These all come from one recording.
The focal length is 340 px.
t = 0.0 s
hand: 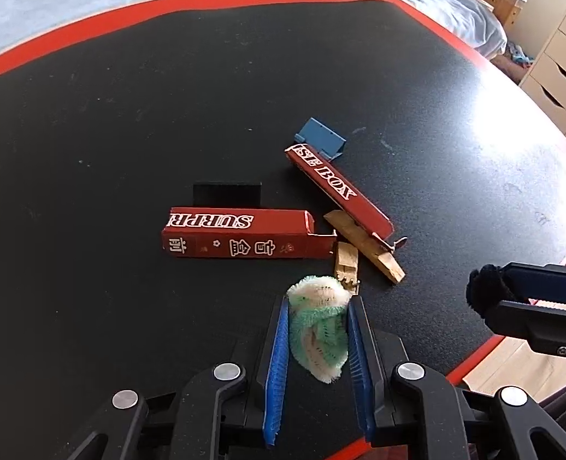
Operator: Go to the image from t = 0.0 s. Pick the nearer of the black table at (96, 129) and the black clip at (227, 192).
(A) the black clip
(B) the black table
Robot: (A) the black clip
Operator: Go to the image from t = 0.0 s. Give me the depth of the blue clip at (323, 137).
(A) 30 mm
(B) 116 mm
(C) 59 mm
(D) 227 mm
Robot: (D) 227 mm
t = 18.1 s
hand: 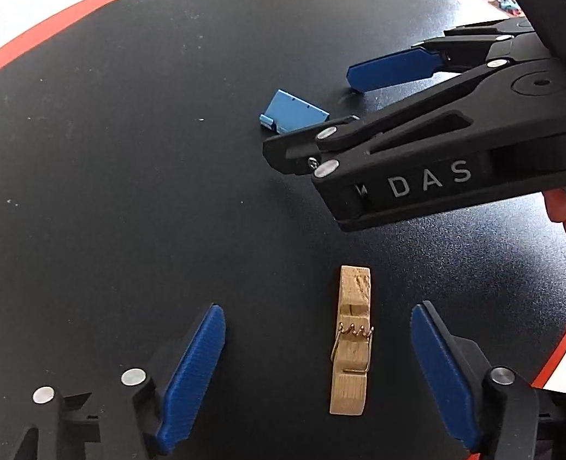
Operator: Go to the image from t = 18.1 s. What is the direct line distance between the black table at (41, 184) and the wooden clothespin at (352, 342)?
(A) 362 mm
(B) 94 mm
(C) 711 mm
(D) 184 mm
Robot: (D) 184 mm
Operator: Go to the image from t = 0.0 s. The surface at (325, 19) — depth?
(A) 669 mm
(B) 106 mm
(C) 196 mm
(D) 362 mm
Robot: (D) 362 mm
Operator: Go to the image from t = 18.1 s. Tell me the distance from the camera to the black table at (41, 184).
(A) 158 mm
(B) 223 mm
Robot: (A) 158 mm
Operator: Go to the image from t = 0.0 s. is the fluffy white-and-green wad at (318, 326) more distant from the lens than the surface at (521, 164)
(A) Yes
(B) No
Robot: (B) No
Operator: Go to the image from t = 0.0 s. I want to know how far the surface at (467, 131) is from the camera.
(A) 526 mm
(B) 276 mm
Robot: (B) 276 mm
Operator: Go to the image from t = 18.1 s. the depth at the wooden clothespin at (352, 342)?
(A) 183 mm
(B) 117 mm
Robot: (B) 117 mm
